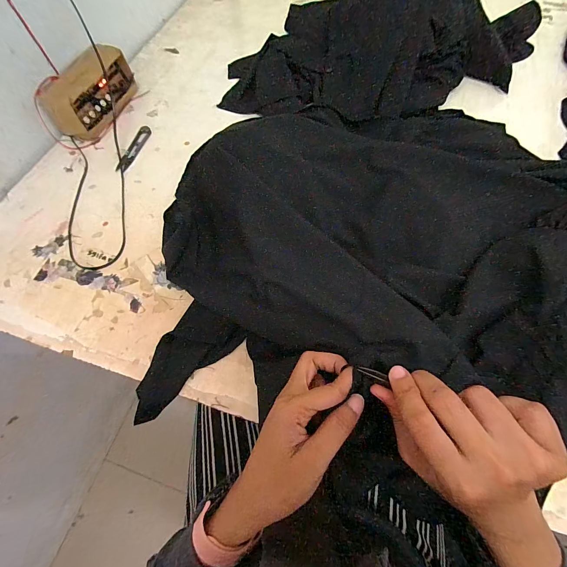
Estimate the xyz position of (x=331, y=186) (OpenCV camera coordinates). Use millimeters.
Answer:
(70, -142, 419)

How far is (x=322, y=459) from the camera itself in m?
0.212

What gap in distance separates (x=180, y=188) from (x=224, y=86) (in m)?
0.302

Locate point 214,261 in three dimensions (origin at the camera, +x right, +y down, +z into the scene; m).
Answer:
(-0.097, -0.031, 0.401)

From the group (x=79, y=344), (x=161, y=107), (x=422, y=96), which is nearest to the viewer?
(x=79, y=344)

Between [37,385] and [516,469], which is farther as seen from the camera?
[37,385]

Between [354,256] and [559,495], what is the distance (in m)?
0.330

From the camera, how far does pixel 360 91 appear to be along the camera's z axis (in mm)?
535

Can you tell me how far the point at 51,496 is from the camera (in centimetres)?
80.6

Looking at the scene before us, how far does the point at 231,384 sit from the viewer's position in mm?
363

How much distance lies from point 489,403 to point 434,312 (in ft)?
0.529

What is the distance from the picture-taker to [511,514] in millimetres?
199

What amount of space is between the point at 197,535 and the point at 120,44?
88.4 cm

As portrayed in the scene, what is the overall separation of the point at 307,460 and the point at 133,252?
394 mm

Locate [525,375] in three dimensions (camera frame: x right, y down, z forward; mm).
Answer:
(267, 102, 317)

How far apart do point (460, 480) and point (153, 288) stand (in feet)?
1.340

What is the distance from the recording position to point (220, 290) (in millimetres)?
392

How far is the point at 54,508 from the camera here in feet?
2.713

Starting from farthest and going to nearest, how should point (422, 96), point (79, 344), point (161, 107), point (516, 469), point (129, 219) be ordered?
point (161, 107), point (422, 96), point (129, 219), point (79, 344), point (516, 469)

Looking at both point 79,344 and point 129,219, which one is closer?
point 79,344

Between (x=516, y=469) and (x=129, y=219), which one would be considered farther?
(x=129, y=219)

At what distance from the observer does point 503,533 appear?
203mm

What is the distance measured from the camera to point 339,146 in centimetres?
46.0
